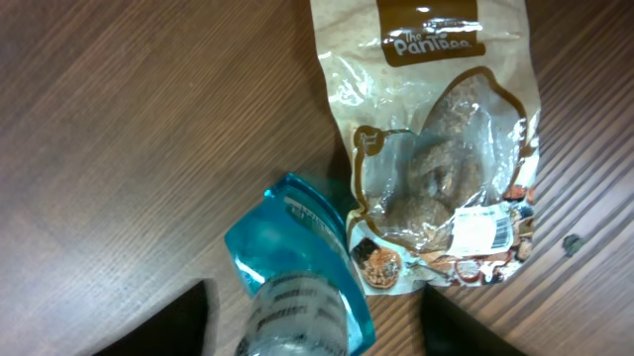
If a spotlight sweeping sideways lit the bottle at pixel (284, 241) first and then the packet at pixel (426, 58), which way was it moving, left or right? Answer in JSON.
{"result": "right"}
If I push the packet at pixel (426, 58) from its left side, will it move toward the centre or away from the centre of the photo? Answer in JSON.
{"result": "away from the centre"}
